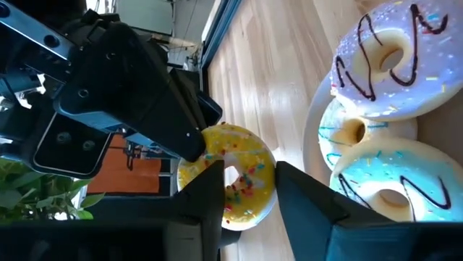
fingertips to the yellow mini donut at <249, 199> - 0.5 in
